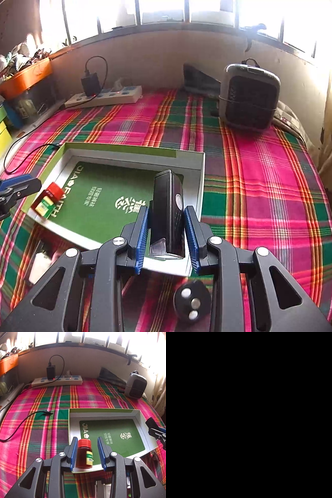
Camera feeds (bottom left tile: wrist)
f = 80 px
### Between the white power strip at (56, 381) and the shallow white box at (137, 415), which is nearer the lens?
the shallow white box

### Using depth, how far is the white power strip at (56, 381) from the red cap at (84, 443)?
about 31.7 centimetres

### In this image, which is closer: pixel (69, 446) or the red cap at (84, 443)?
pixel (69, 446)

